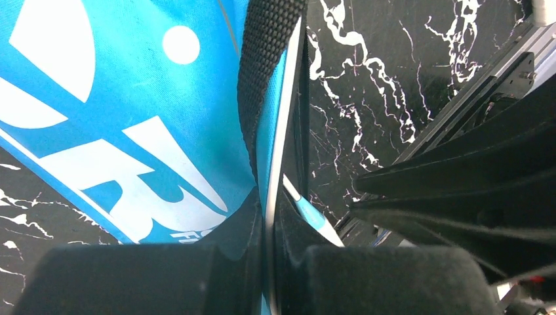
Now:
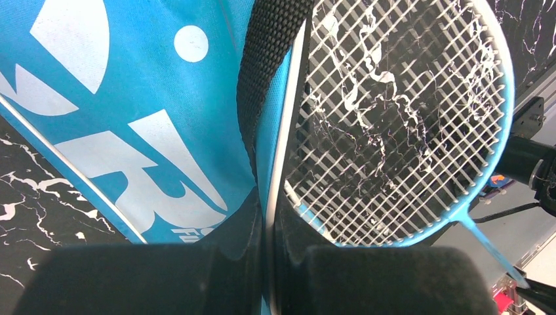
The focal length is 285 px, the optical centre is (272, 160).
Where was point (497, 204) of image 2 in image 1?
hidden
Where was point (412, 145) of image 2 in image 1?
[391, 114]
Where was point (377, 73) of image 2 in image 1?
[342, 34]
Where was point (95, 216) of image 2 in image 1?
[24, 222]
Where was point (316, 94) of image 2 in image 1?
hidden
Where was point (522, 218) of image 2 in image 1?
hidden
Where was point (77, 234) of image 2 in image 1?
[5, 244]
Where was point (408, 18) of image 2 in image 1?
out of view
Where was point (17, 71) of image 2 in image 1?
out of view
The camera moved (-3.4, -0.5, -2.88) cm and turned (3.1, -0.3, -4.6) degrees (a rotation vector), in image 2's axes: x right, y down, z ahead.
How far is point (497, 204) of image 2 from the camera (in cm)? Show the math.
Match in image 1: hidden, so can't triangulate
Depth by eye ≈ 52.9 cm
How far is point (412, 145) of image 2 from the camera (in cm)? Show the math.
Match in image 1: (391, 114)
Lens distortion: small
Corrected for the turn = (391, 114) rotated by (-3.1, 0.3, 4.6) degrees = (395, 139)
Parallax in x = 395 − 412 = -17 px
Pixels from centre = 395 − 272 = 123 px
Depth = (focal length × move right − pixels from centre × move ahead) ÷ parallax = (285 × (-3.4) − 123 × (-2.88)) ÷ (-17) = (-969 − (-354.24)) ÷ (-17) = -614.76 ÷ (-17) = 36.2 cm
